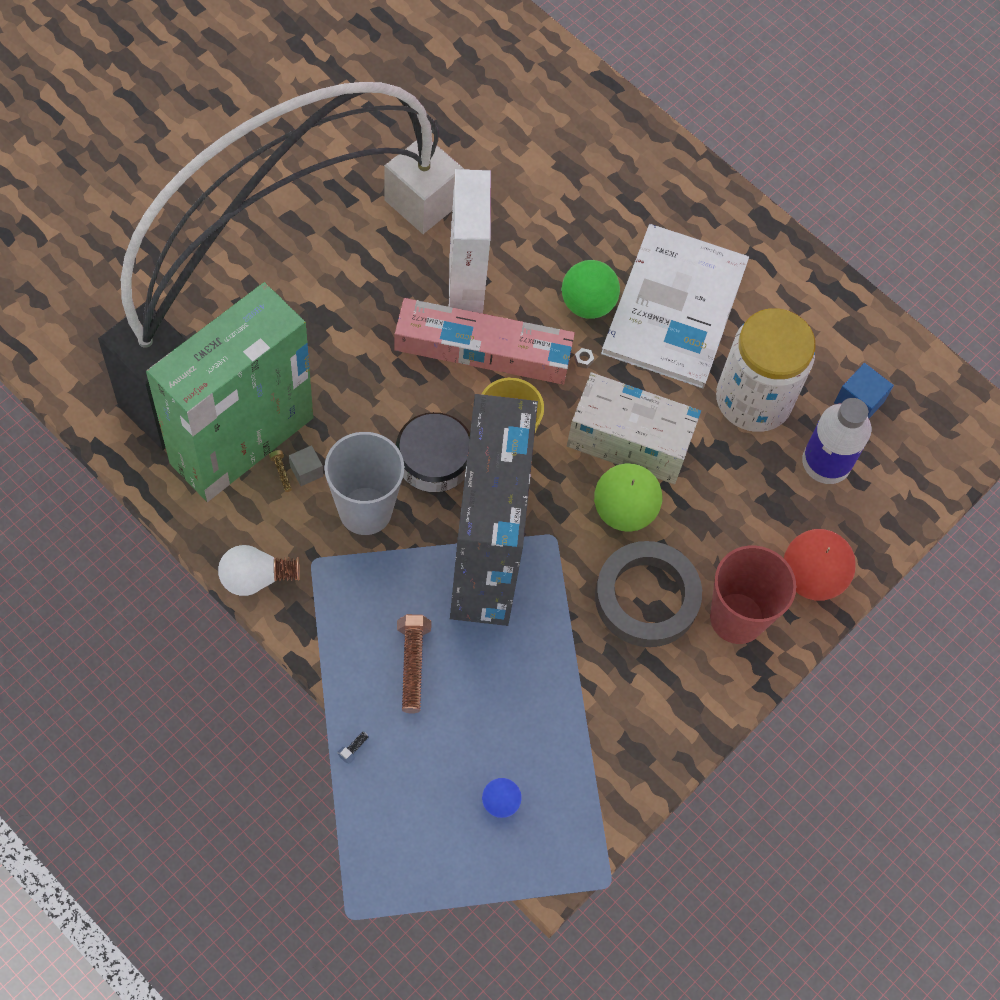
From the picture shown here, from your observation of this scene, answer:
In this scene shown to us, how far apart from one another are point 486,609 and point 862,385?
50.5 cm

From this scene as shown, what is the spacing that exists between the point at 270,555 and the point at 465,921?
898 mm

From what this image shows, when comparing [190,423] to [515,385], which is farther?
[515,385]

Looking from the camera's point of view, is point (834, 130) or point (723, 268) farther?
point (834, 130)

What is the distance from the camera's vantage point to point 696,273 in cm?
204.7

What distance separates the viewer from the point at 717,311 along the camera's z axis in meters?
2.03

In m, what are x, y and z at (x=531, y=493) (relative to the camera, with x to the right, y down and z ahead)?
(0.035, -0.007, 1.933)

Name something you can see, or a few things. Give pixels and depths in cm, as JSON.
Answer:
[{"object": "box", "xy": [493, 509], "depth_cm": 168.1}, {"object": "bolt", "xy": [412, 659], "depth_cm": 181.9}]

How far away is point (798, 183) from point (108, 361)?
5.333 feet

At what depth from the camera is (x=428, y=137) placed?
1960mm

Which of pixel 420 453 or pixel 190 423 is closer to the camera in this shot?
pixel 190 423

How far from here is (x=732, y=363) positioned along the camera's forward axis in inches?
74.87

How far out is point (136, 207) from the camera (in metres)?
2.05

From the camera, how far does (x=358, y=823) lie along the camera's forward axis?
1.77 meters

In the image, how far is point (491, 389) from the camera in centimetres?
189.1

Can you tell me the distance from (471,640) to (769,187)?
1506 millimetres

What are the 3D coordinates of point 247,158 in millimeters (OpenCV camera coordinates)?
(-257, -348, 1787)

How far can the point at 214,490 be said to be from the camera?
74.60 inches
